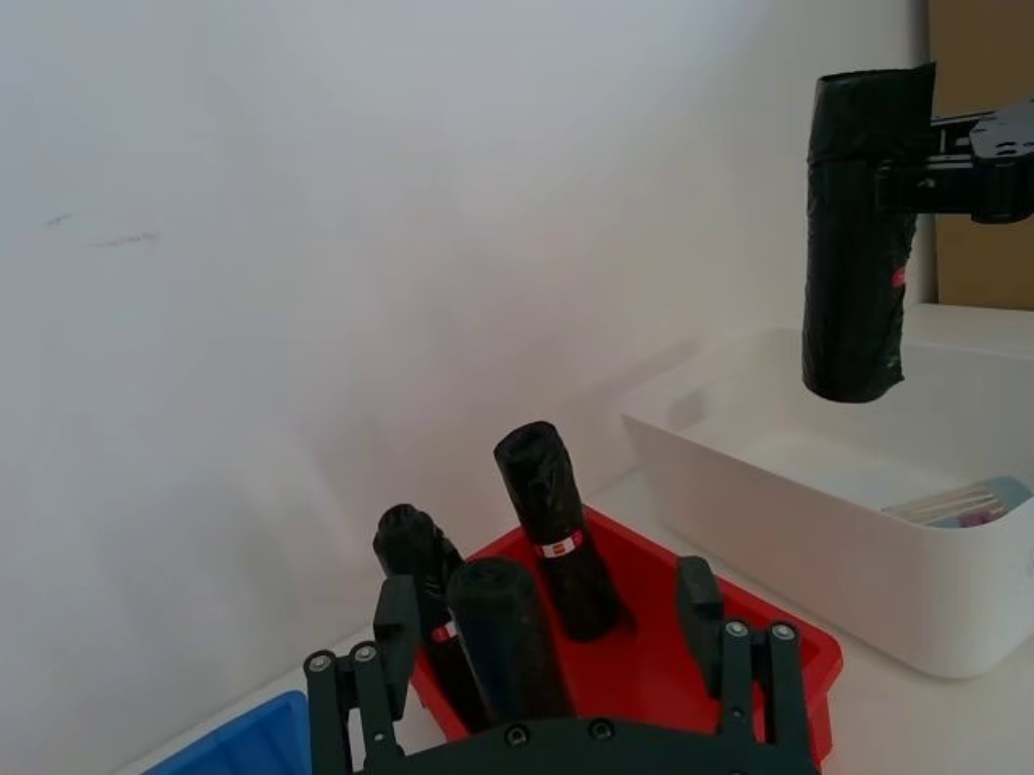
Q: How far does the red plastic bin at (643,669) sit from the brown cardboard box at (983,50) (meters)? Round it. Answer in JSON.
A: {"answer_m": 0.72}
